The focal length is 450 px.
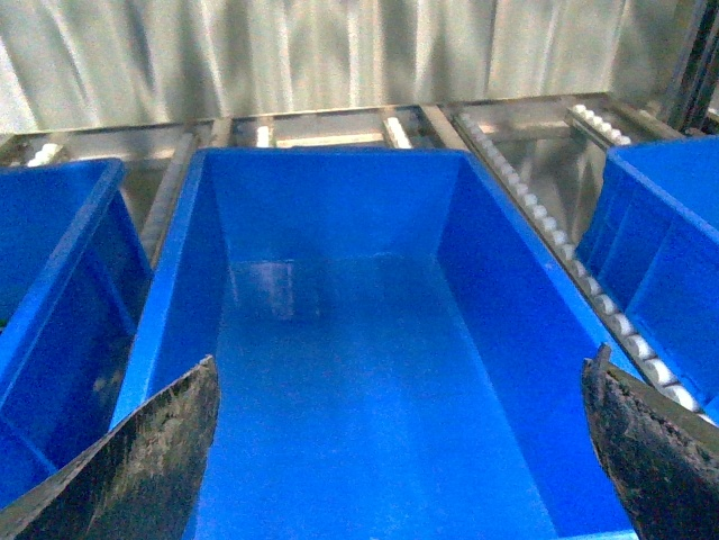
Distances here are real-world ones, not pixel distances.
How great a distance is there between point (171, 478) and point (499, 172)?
32.11 inches

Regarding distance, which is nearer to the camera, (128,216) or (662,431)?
(662,431)

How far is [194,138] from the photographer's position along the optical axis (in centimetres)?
94.3

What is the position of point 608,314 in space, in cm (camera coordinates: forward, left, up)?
(56.2, -31.5, -4.9)

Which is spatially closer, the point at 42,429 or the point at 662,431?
the point at 662,431

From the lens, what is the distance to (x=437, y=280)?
2.126 ft

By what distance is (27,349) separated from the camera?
30.9 cm

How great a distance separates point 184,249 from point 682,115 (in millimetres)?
1063

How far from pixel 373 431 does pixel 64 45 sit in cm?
98.8

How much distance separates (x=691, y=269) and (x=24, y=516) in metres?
0.56

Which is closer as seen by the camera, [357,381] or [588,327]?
[588,327]

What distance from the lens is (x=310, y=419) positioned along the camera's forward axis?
18.25 inches

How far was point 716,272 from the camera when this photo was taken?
43.3 centimetres

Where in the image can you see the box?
(327, 161)

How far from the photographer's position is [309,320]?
57.8cm

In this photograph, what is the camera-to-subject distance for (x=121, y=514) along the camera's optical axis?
69mm

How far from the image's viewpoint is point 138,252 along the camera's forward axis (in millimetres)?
541

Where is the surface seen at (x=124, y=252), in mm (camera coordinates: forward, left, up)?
(518, 274, 27)
